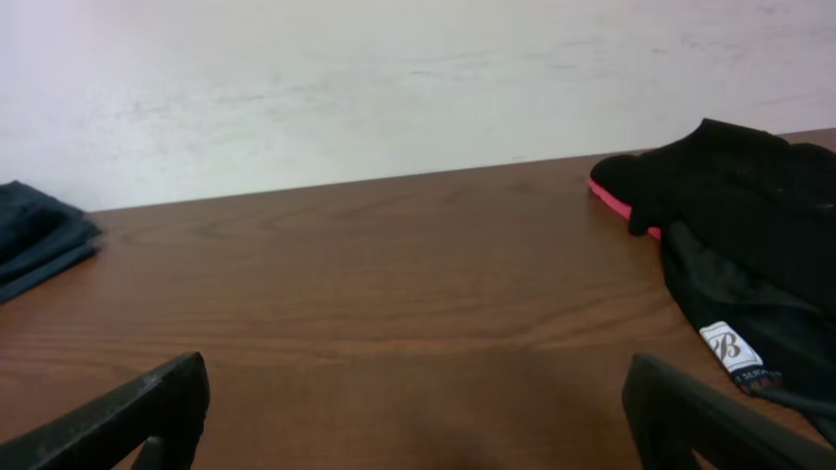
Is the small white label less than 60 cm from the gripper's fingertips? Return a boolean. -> True
